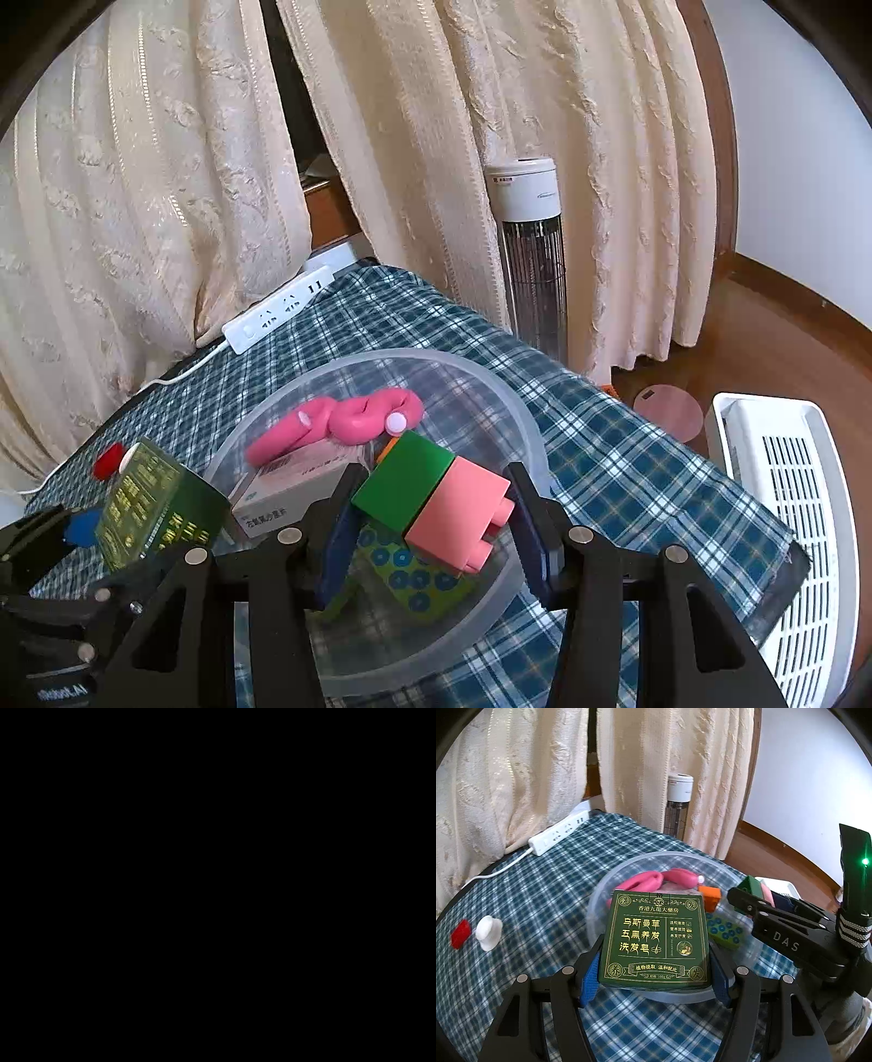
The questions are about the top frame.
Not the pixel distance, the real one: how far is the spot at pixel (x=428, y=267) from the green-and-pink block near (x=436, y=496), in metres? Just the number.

0.524

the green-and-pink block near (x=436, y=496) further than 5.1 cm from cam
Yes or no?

yes

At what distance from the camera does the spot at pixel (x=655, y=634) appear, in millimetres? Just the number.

47

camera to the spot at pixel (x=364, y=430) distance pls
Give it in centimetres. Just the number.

17.3

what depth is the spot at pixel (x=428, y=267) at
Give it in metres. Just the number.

0.562

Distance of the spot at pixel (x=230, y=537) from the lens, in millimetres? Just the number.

153

